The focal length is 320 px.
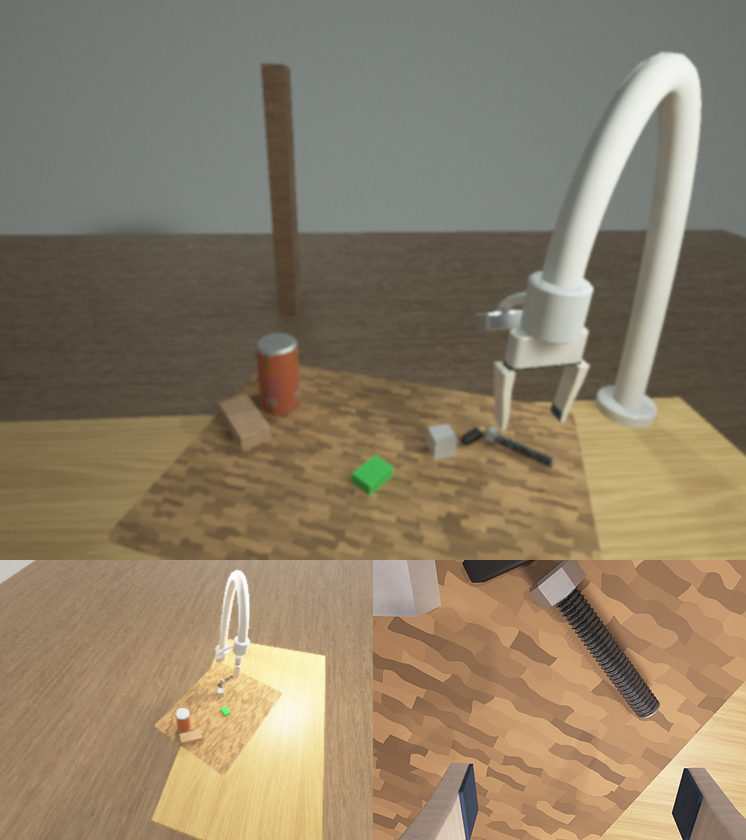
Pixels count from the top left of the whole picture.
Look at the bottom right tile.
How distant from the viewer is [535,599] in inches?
6.45

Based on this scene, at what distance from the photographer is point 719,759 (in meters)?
0.22

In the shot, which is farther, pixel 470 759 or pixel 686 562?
pixel 470 759

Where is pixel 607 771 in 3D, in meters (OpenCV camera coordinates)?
(0.035, 0.052, 0.230)

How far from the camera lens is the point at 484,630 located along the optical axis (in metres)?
0.19

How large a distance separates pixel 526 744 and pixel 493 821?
3.19 inches

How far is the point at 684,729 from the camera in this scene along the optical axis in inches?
8.36

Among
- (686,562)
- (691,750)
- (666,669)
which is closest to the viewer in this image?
(686,562)

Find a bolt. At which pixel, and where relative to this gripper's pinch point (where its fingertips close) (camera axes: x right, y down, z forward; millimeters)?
(593, 633), offset (11, -69, 46)

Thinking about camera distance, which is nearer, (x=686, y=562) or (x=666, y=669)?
(x=686, y=562)

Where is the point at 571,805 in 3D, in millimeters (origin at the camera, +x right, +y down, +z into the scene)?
(10, 82, 245)

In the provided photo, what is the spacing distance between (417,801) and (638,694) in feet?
0.62

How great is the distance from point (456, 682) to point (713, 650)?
0.16 metres

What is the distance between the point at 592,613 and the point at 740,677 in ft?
0.34

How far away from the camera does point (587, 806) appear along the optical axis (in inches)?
9.63

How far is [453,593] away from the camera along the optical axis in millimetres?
177

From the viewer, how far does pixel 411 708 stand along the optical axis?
210 mm

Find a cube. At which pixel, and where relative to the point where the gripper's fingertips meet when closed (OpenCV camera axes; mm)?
(405, 587), offset (-78, -85, 26)

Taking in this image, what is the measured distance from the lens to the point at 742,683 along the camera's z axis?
197mm
